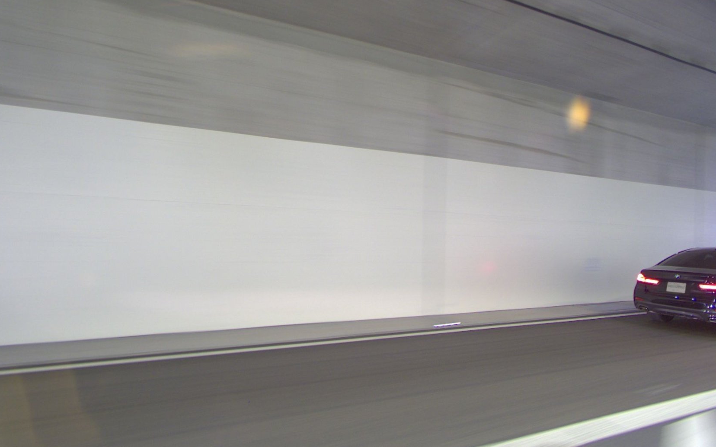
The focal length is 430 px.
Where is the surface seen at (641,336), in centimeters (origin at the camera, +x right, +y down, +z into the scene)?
(466, 179, 695)

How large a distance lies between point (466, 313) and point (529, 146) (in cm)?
396

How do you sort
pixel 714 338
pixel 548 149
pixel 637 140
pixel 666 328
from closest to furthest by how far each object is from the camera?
pixel 714 338 → pixel 666 328 → pixel 548 149 → pixel 637 140

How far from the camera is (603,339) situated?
22.0ft

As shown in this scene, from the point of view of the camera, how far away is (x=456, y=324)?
7515 mm

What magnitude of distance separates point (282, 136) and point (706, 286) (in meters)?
7.07

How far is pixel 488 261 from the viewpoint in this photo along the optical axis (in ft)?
29.5

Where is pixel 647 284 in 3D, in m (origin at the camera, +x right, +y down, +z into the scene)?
(4.91, 1.00, 7.20)

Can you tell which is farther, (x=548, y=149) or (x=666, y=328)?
(x=548, y=149)

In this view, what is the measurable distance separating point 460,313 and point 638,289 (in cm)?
312

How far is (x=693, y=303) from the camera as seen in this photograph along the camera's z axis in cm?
619

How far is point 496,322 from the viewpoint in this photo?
304 inches

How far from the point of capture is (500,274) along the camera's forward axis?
9.16m

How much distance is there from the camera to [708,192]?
42.7 ft

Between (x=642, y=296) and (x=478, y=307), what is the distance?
2.89 metres

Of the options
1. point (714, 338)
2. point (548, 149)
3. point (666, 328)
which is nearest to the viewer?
point (714, 338)

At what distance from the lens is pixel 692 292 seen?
6600mm

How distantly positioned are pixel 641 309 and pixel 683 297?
0.67 meters

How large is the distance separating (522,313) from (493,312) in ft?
1.85

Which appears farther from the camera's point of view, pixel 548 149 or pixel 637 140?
pixel 637 140

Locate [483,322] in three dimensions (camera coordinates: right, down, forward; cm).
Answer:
(228, 174, 770)

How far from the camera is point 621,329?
750 cm
